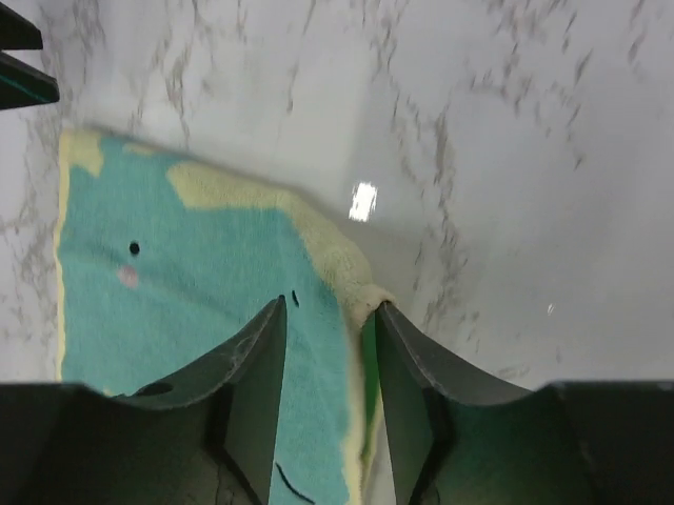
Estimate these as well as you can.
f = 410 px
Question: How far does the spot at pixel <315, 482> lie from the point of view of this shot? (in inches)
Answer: 8.3

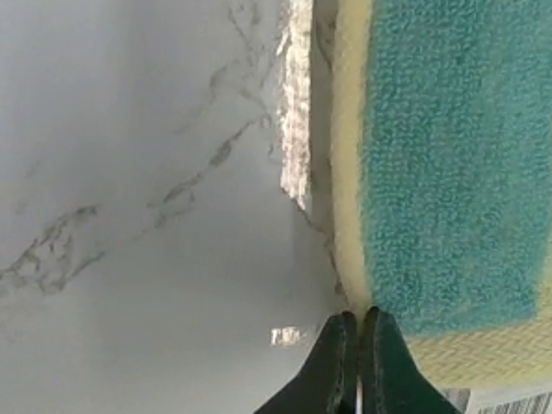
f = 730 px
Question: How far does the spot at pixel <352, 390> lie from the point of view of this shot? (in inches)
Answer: 4.1

